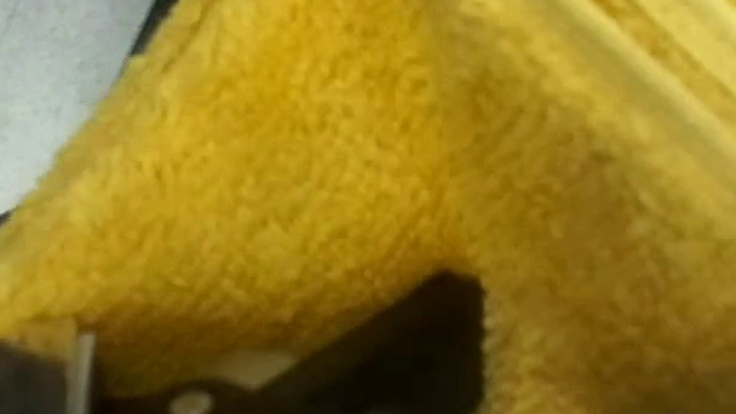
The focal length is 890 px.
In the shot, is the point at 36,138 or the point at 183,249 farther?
the point at 36,138

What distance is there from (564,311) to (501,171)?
23mm

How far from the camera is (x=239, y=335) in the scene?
13.1 cm

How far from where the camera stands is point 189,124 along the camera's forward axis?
4.94 inches

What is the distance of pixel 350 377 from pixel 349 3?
5.1cm

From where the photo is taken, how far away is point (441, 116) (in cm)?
12.6

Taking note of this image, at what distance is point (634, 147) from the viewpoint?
0.12m

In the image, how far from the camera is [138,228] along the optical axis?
127 mm

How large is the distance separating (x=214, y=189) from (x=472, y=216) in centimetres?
3.6

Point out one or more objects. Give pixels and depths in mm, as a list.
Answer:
- towel (303,144): 127 mm

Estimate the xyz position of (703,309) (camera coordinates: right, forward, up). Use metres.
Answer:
(0.048, 0.123, -0.015)

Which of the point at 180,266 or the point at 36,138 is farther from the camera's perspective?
the point at 36,138

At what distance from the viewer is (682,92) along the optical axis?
11.7cm

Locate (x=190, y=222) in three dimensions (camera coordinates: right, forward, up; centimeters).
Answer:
(-2.4, 12.7, -0.2)

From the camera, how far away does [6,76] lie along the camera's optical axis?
862 millimetres

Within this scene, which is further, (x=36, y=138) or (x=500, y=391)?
(x=36, y=138)

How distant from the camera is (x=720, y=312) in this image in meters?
0.12
